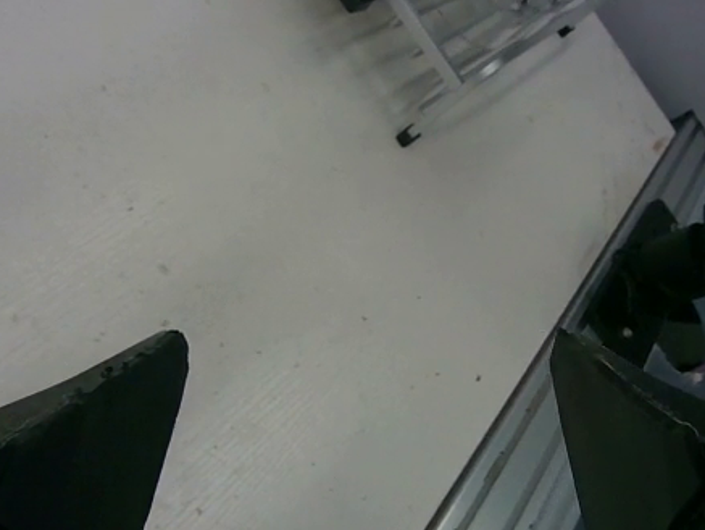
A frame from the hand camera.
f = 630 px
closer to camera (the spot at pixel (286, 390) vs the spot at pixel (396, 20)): the spot at pixel (286, 390)
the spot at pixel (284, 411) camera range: 34.8 cm
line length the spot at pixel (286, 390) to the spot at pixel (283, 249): 8.3 cm
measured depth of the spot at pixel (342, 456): 35.8 cm
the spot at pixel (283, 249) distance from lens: 37.9 cm
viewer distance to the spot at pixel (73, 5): 35.5 cm
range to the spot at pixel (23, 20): 33.8 cm
